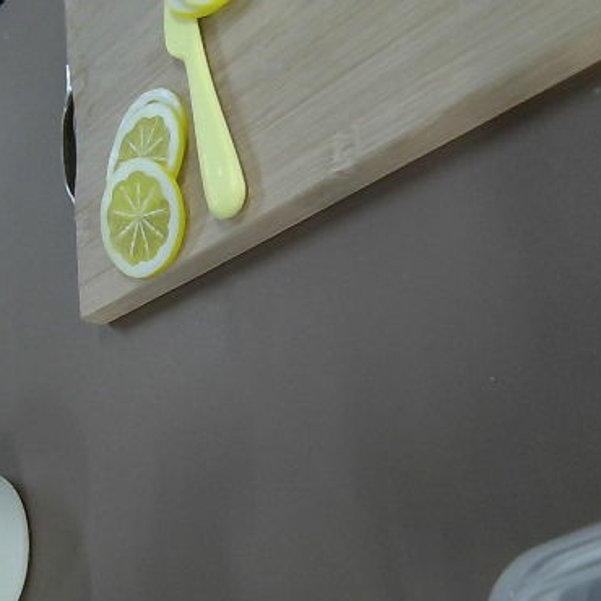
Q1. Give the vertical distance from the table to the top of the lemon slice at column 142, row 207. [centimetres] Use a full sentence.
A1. The top of the lemon slice at column 142, row 207 is 3.4 centimetres above the table.

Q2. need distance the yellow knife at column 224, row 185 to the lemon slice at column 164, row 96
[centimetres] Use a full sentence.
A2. The distance of the yellow knife at column 224, row 185 from the lemon slice at column 164, row 96 is about 7.8 centimetres.

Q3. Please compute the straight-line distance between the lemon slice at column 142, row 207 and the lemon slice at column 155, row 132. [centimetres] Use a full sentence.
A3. The straight-line distance between the lemon slice at column 142, row 207 and the lemon slice at column 155, row 132 is 3.9 centimetres.

